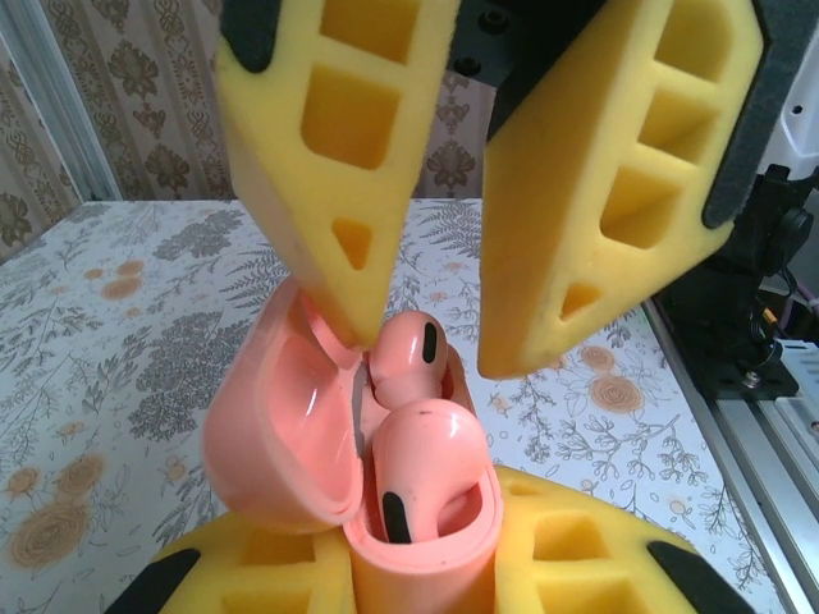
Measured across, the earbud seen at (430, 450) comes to sixteen millimetres.
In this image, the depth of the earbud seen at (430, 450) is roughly sixty-three millimetres.
